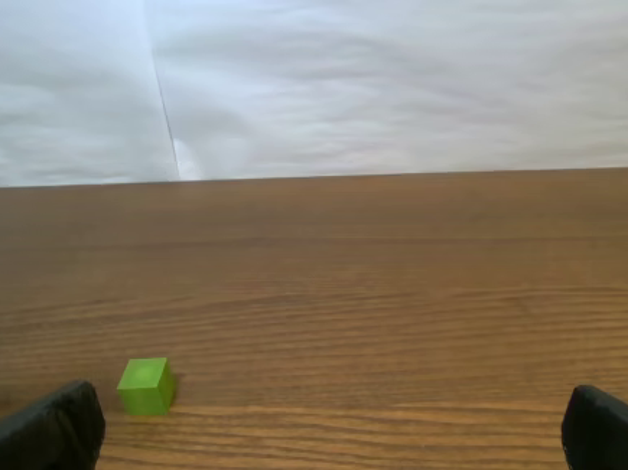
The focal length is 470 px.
Prompt: What lateral offset do the fingertips have to make up to be aligned with the green cube?
Response: 4.8in to the left

